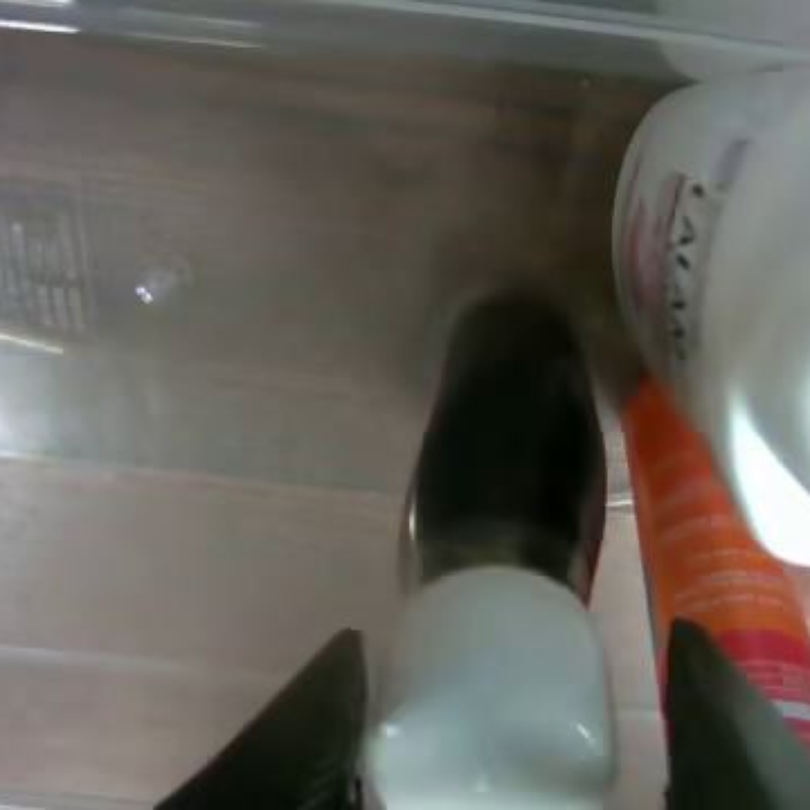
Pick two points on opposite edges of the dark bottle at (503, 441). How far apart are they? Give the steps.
Actual size ~ 3.1 cm
Endpoints: (427, 432), (603, 453)
Size in pixels = sqrt((603 - 427)**2 + (453 - 432)**2) = 177 px
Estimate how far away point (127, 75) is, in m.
0.168
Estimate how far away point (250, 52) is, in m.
0.166
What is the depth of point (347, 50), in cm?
16.5
